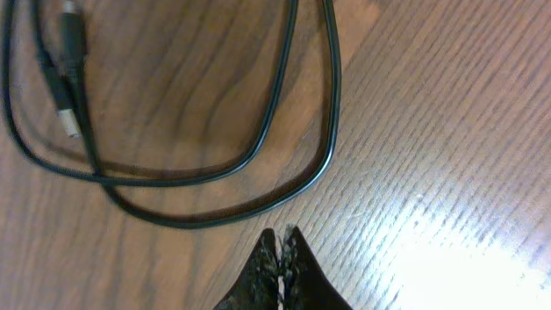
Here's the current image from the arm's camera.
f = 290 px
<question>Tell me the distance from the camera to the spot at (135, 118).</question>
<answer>148mm</answer>
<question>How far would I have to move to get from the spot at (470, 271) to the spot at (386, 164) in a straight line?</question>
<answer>69mm</answer>
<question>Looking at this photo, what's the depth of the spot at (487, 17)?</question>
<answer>124mm</answer>
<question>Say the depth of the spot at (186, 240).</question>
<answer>156mm</answer>
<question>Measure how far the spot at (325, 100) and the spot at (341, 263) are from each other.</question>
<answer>84mm</answer>
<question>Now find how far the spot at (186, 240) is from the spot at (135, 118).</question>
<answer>71mm</answer>
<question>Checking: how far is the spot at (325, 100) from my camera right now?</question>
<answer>136mm</answer>
